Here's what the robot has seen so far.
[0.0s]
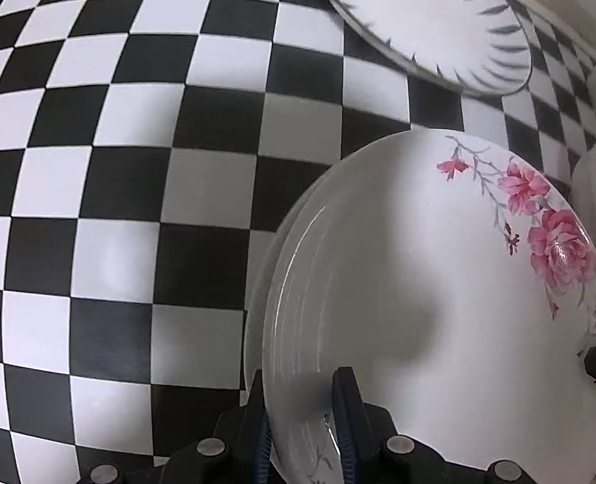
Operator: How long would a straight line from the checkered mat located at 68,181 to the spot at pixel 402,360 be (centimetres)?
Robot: 19.4 centimeters
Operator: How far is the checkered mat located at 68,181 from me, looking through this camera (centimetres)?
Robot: 16.1 centimeters
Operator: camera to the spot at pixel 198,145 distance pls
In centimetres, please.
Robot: 18.0 centimeters
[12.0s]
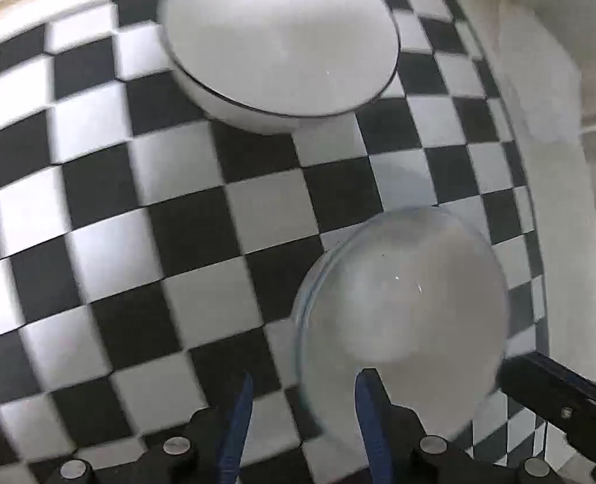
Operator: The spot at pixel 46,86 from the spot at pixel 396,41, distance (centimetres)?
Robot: 18.7 centimeters
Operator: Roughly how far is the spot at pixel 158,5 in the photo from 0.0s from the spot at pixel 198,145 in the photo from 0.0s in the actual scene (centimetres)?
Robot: 11.8 centimeters
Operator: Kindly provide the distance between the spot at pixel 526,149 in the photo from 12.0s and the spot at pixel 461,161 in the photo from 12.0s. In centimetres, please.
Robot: 8.8 centimeters
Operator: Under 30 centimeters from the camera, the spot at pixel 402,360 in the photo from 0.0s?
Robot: Yes
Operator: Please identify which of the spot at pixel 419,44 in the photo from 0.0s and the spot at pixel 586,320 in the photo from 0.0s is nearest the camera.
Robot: The spot at pixel 586,320 in the photo from 0.0s
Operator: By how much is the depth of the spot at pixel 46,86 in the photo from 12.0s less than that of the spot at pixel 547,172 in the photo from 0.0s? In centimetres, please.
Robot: 9.2 centimeters
